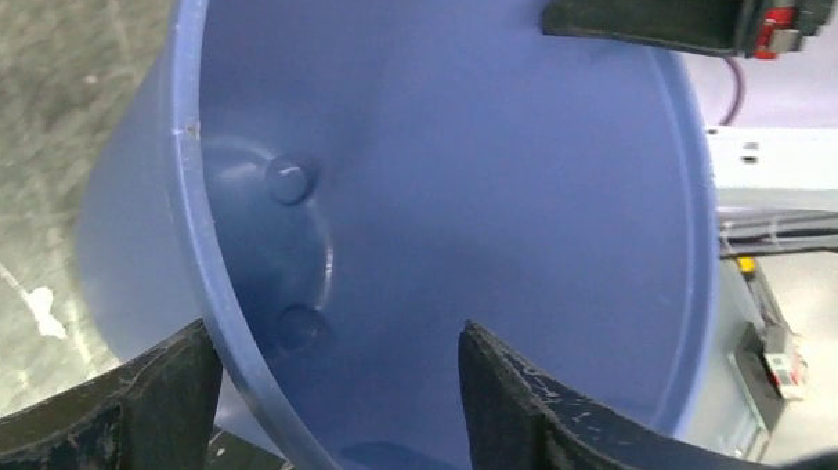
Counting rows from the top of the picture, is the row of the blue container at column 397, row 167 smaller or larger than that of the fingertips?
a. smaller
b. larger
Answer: a
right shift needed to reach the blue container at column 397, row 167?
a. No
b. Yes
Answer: b
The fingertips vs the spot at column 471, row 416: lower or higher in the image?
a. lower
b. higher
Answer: b
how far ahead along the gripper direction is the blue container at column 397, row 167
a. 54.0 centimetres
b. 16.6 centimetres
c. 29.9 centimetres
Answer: b
